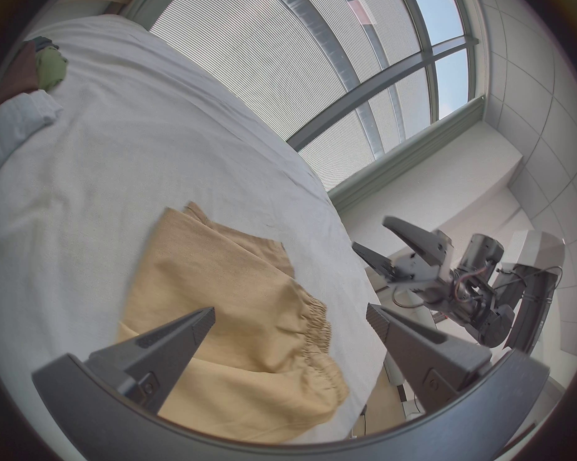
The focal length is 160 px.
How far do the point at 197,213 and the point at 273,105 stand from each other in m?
1.255

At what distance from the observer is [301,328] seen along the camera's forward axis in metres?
0.190

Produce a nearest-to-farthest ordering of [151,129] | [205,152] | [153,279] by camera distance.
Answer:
1. [153,279]
2. [151,129]
3. [205,152]

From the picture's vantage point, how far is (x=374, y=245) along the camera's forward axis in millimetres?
1699

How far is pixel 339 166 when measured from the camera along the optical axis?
1550 millimetres

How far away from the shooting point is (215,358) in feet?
0.375

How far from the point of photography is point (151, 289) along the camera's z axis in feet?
0.322

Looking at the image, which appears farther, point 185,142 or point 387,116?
point 387,116

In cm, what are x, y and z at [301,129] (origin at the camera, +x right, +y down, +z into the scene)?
(11.6, -87.0, 123.8)

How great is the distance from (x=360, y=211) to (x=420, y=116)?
129.8 cm

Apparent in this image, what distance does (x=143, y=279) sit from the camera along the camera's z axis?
98 mm

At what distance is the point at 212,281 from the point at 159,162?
18.9 cm

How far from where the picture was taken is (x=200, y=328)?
2.85 inches

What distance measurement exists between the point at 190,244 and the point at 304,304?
163 mm

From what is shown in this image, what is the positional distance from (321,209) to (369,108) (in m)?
1.097

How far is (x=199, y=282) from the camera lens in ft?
0.425

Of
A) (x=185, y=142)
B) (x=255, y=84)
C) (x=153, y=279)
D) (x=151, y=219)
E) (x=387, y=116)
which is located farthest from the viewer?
(x=387, y=116)

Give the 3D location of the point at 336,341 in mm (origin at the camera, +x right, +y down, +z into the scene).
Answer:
(102, 238, 298)

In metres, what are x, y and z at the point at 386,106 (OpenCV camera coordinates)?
(0.865, -1.089, 1.065)

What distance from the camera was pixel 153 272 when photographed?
10.4cm

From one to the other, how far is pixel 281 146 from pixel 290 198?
0.531m

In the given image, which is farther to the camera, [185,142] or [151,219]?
[185,142]

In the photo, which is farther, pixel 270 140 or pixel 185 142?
pixel 270 140
